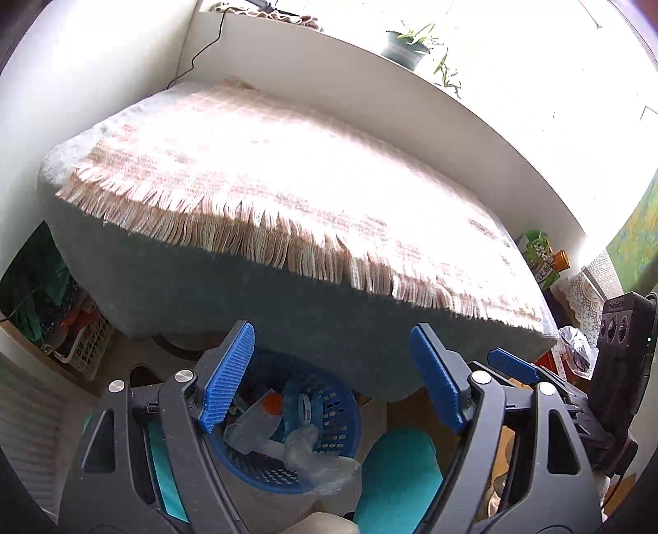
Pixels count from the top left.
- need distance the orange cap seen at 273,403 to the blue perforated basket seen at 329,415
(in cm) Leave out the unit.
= 11.3
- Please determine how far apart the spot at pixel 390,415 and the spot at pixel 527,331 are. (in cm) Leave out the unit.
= 64.5
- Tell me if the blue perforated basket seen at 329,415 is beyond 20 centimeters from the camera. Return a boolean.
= True
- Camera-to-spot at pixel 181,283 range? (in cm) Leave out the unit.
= 21.3
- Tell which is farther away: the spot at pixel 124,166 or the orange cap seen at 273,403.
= orange cap seen at 273,403
